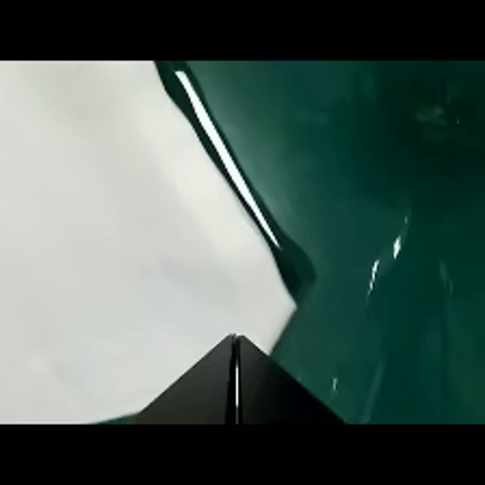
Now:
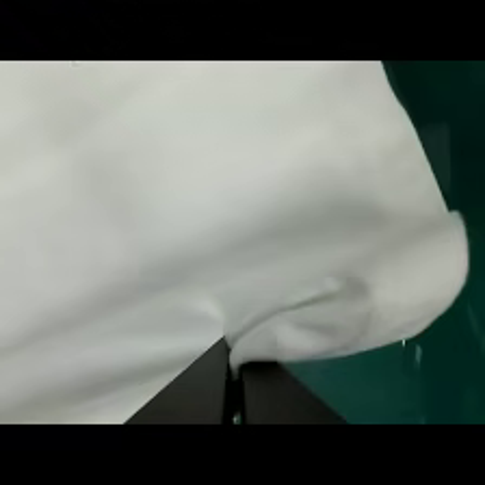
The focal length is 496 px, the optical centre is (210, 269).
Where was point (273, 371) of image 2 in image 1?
on the gripper
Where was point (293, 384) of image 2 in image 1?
on the gripper
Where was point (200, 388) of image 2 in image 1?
on the gripper
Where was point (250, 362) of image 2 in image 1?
on the gripper
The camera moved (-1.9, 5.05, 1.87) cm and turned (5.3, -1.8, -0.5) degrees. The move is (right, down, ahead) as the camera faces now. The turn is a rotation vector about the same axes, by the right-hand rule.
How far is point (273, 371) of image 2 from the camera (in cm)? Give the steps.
Match in image 1: it moves with the camera, so can't triangulate
Estimated depth ≈ 15.7 cm
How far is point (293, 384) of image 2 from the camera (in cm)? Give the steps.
Match in image 1: it moves with the camera, so can't triangulate
Estimated depth ≈ 14.8 cm
